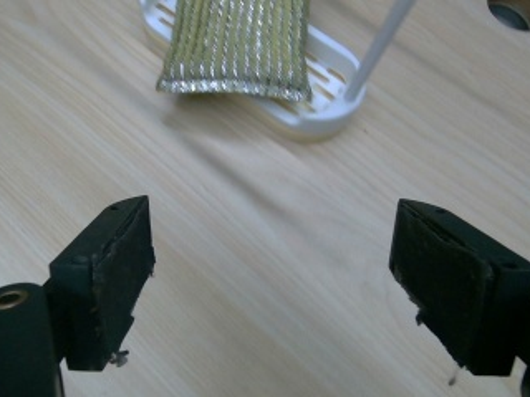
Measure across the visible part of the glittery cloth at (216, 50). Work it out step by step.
Actual size ≈ 8.2 cm
Opposite edges: (168, 50), (303, 50)
Size in pixels = 303 - 168 = 135 px
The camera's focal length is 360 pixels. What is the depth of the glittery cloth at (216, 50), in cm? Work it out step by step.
Distance = focal length × actual size / size in pixels = 360 × 8.2 / 135 = 21.9 cm
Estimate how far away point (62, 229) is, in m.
0.203
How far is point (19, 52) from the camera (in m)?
0.243
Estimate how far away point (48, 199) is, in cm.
20.9
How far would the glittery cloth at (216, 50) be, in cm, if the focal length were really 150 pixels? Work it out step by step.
Distance = focal length × actual size / size in pixels = 150 × 8.2 / 135 = 9.1 cm
